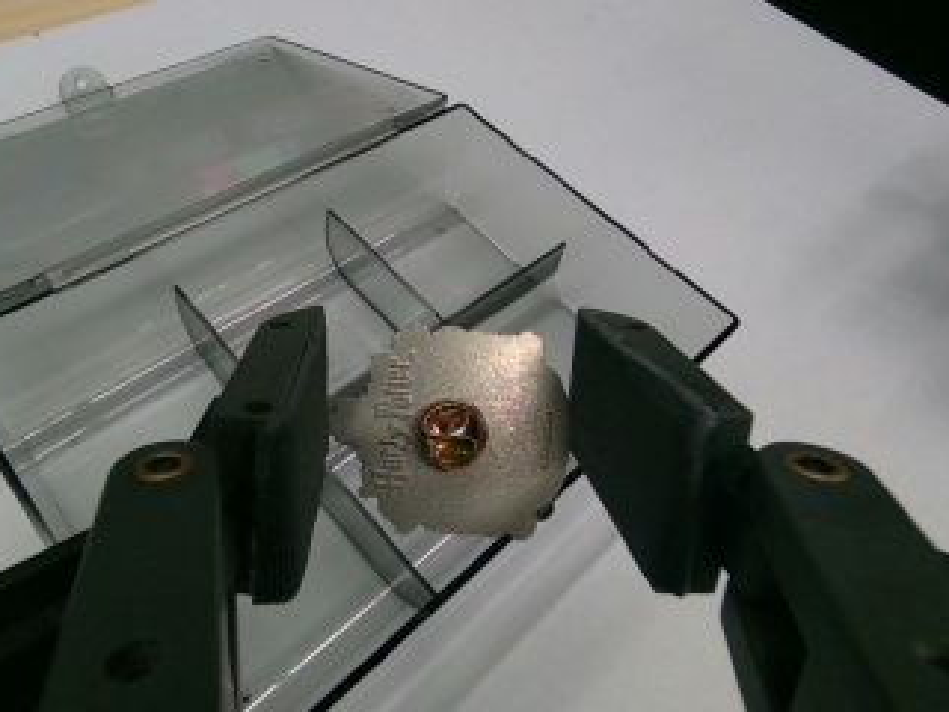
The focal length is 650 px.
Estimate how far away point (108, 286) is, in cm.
21.9
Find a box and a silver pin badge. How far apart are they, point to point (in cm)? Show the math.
Box: pixel (268, 179), depth ≈ 19.9 cm
Silver pin badge: pixel (452, 428), depth ≈ 10.3 cm
Offset across the image ≈ 8.3 cm
Depth offset = 19.9 − 10.3 = 9.6 cm
Distance = √(offset across the image² + depth offset²) = √(8.3² + 9.6²) = 12.7 cm
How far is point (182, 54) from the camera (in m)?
0.30
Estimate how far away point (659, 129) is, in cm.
32.0
